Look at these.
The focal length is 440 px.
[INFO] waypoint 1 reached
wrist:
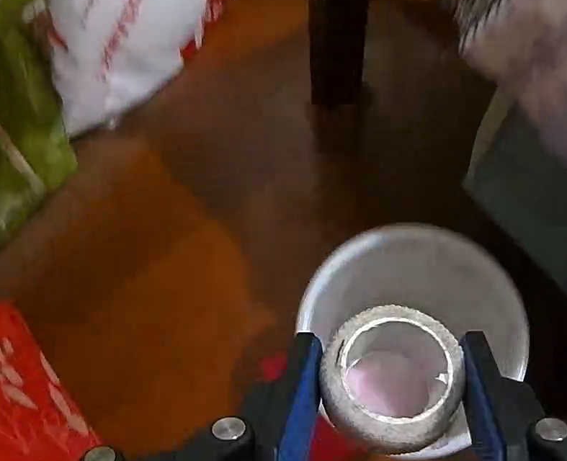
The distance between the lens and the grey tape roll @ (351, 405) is 98 mm.
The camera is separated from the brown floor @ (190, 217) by 590 mm.
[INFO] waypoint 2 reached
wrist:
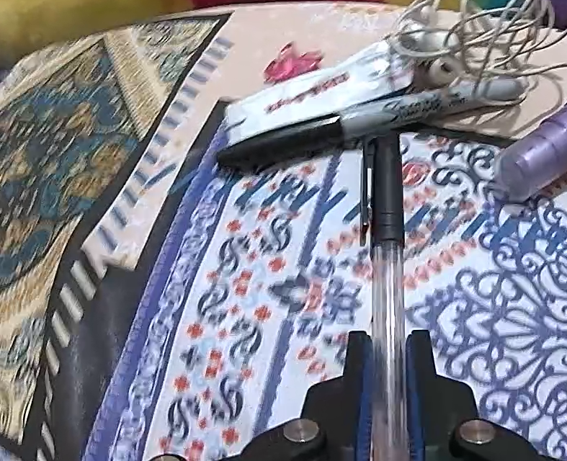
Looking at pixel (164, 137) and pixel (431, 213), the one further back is pixel (164, 137).
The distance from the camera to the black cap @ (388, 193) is 144 mm.
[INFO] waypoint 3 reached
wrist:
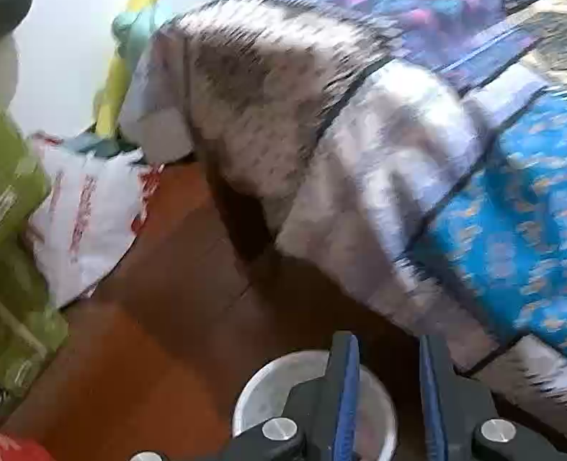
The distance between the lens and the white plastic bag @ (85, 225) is 789 mm.
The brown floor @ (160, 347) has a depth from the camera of 755 mm.
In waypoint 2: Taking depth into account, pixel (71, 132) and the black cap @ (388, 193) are 160 mm apart.
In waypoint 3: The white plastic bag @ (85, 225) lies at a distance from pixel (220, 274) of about 283 mm.
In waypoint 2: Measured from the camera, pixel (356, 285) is 133 mm away.
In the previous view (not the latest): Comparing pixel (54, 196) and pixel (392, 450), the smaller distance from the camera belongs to pixel (392, 450).
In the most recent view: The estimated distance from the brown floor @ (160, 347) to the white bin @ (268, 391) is 304 mm.
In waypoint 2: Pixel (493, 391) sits 108 mm from the camera.
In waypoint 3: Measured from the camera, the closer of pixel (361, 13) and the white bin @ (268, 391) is pixel (361, 13).
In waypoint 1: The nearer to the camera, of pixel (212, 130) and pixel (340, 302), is pixel (340, 302).
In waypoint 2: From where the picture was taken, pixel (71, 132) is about 204 mm away.
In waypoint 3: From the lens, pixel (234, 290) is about 802 mm away.
